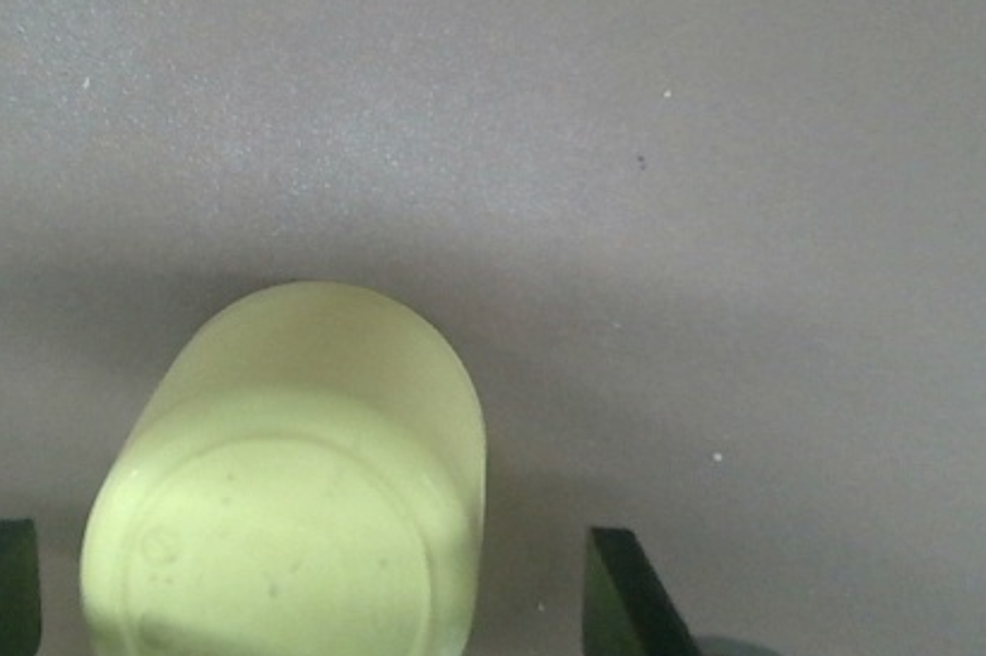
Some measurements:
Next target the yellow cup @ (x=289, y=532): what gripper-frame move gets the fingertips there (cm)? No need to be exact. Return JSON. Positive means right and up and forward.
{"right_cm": 0, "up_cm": 2, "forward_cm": -4}
